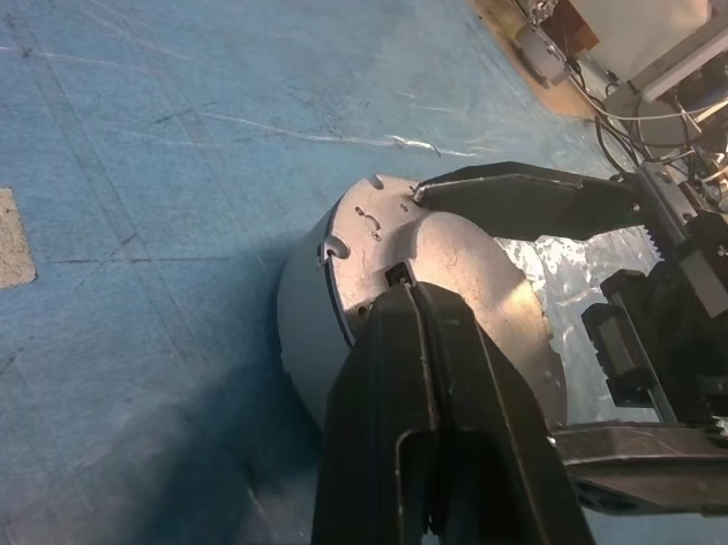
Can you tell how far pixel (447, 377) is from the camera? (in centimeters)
6.5 cm

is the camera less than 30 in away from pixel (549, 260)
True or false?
true

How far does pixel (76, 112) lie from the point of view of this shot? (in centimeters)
12.3 cm

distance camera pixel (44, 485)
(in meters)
0.079 m

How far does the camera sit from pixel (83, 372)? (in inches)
3.6 in

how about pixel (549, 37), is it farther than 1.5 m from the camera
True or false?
false

